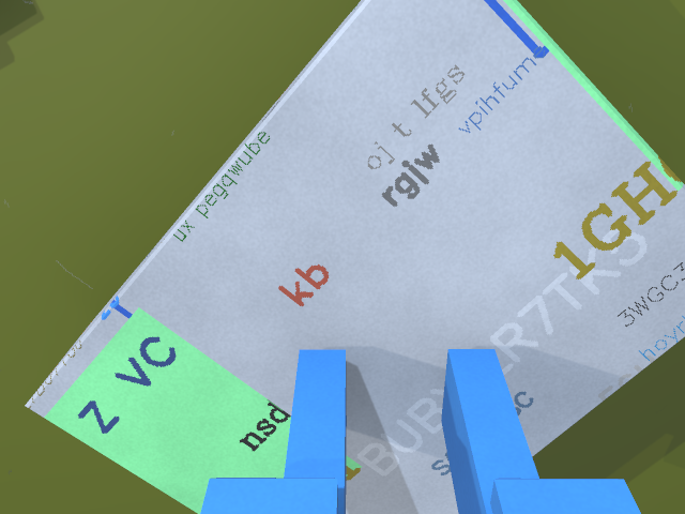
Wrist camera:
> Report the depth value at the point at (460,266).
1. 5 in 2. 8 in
1
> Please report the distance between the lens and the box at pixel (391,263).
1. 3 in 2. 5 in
2
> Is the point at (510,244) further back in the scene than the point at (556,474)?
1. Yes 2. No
2
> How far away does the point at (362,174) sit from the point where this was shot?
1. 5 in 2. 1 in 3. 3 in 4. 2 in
1
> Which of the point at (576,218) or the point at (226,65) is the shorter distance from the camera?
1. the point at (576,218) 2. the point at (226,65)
1
